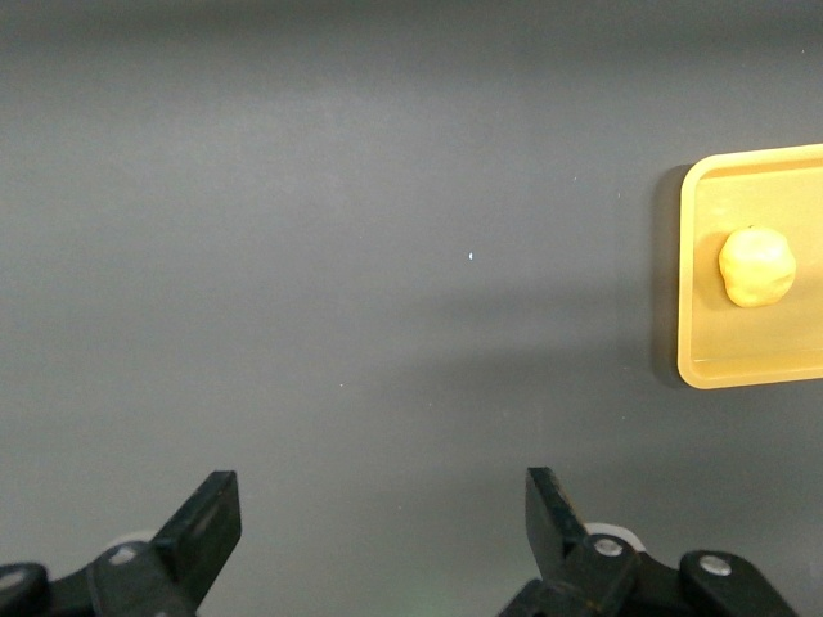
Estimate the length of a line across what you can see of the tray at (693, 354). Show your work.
Real span ≈ 26.6 cm
Opposite edges: (750, 152), (750, 384)
Span in the image = 384 - 152 = 232 px
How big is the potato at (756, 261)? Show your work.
Real span ≈ 8.7 cm
Opposite edges: (749, 227), (766, 305)
Span in the image = √((766 - 749)² + (305 - 227)²) = 80 px
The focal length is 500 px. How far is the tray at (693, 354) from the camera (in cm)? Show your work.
Depth = focal length × real span / span in the image = 500 × 26.6 / 232 = 57.3 cm
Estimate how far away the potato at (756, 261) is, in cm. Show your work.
Depth = focal length × real span / span in the image = 500 × 8.7 / 80 = 54.4 cm
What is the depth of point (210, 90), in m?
0.531
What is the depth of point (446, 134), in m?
0.540
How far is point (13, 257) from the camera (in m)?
0.569
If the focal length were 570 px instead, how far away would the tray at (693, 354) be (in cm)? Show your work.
Depth = focal length × real span / span in the image = 570 × 26.6 / 232 = 65.4 cm
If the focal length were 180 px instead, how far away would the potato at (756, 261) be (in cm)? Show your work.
Depth = focal length × real span / span in the image = 180 × 8.7 / 80 = 19.6 cm
